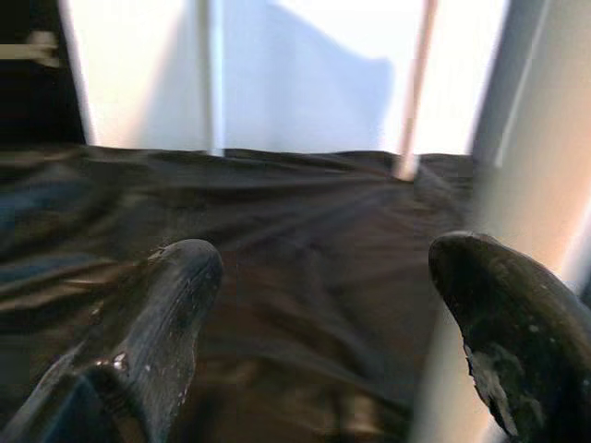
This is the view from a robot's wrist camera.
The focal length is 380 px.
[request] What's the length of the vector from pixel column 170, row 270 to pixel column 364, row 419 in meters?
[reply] Roughly 0.192 meters in a straight line.
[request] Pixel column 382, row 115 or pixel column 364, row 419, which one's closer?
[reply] I'd say pixel column 364, row 419.
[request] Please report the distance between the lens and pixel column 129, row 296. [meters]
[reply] Estimated at 0.068 meters.
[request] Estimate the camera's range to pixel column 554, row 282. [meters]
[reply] 0.068 meters.
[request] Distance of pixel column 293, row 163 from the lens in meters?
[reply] 0.728 meters.
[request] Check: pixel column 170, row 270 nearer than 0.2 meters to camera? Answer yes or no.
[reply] yes
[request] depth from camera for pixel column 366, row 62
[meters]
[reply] Maybe 0.709 meters.
